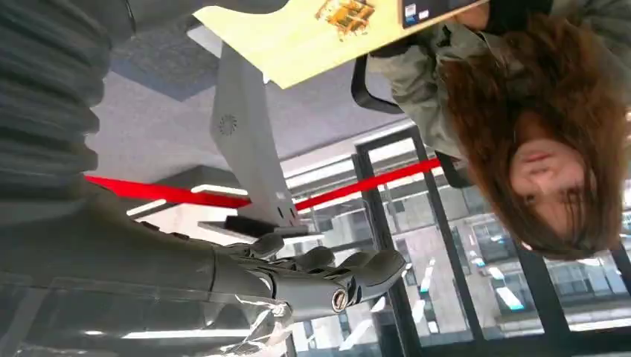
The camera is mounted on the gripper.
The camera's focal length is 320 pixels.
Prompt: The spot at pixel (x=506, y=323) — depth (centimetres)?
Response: That's 283 cm.

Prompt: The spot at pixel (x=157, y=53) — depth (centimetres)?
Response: That's 155 cm.

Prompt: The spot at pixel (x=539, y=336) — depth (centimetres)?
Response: That's 267 cm.

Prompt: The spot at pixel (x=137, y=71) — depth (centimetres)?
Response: That's 164 cm.

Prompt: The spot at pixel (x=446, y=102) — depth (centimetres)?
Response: That's 75 cm.

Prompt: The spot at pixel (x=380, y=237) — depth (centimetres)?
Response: That's 335 cm.

